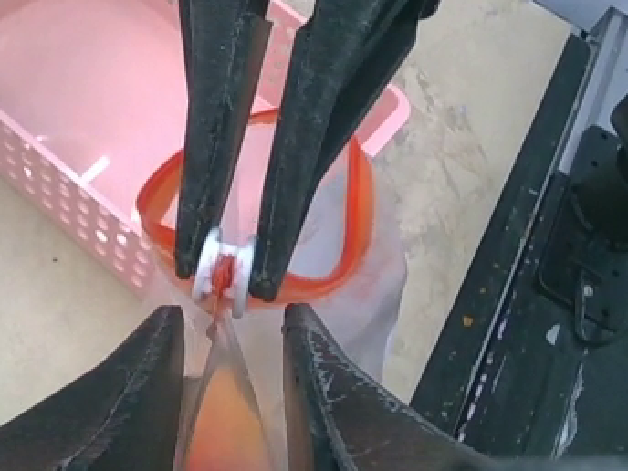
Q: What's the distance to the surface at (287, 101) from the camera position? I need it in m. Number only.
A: 0.119
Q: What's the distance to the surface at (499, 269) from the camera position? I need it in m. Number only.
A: 0.538
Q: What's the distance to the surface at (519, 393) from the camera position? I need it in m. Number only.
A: 0.483
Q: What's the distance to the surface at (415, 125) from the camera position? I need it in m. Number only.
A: 0.586
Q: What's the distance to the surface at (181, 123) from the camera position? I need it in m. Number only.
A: 0.507
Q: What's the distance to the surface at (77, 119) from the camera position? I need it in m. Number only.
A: 0.480
